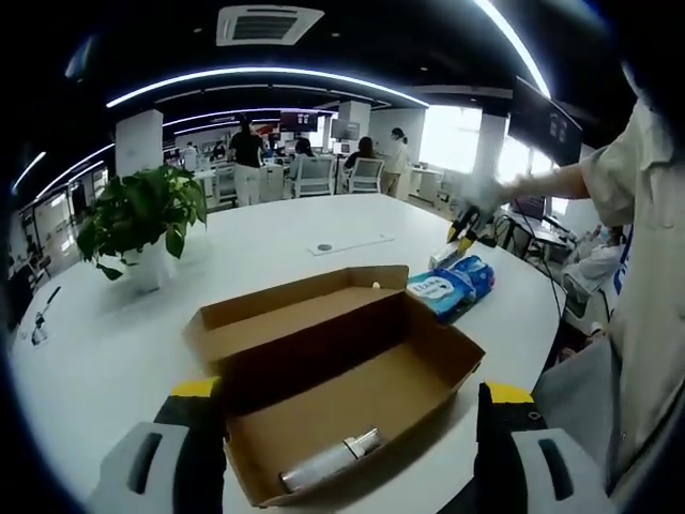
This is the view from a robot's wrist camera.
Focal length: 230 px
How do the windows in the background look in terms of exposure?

Very bright and overexposed

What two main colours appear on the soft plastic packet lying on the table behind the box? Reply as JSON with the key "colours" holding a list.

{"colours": ["blue", "white"]}

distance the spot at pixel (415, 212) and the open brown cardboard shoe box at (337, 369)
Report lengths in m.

0.927 m

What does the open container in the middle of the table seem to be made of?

Brown cardboard

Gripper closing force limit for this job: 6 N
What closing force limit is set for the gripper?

6 N

